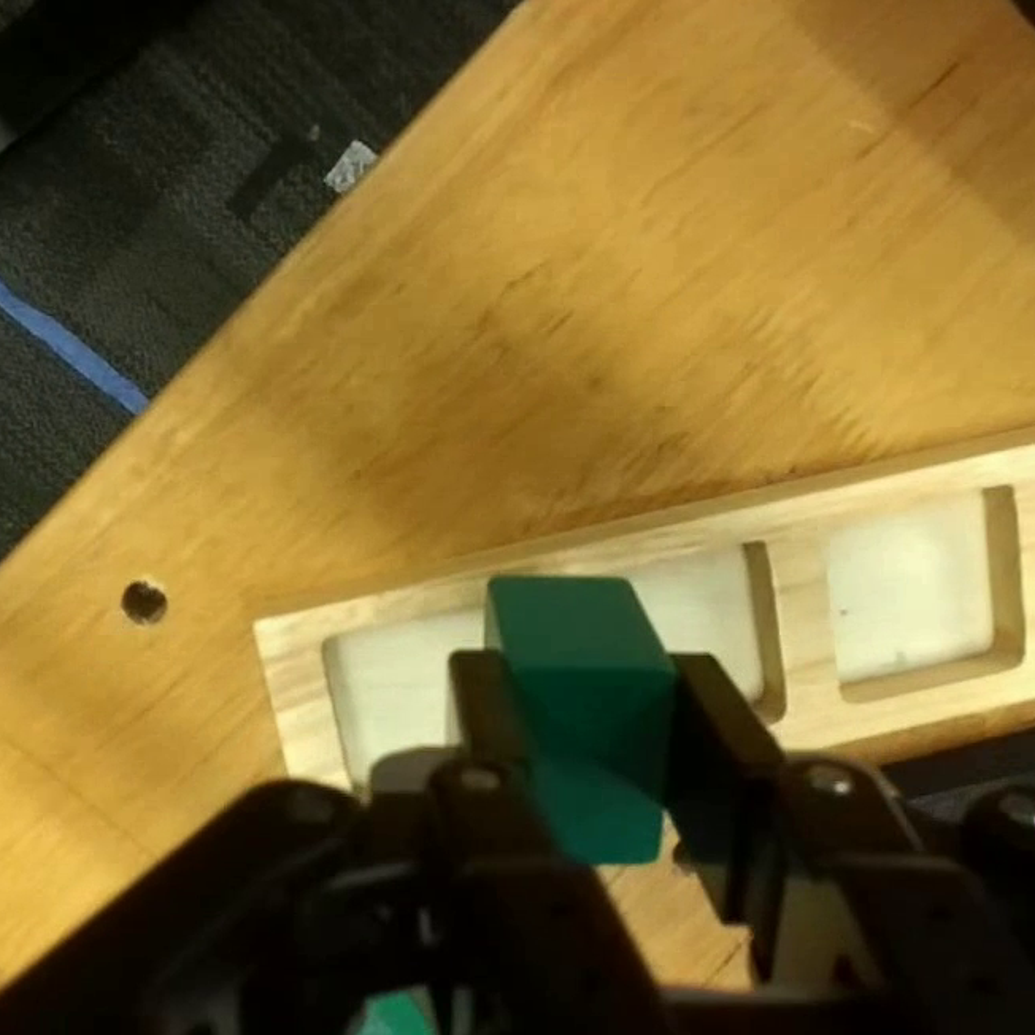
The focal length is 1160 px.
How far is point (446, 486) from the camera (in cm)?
23.3
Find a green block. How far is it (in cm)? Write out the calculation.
Location: (567, 624)
Edges: (557, 578), (642, 860)
Apparent size = sqrt((642 - 557)**2 + (860 - 578)**2) = 295 px
Actual size ~ 4.7 cm
Distance = focal length * actual size / apparent size = 1160 * 4.7 / 295 = 18.5 cm
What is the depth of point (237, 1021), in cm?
11.7
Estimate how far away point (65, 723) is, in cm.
24.0
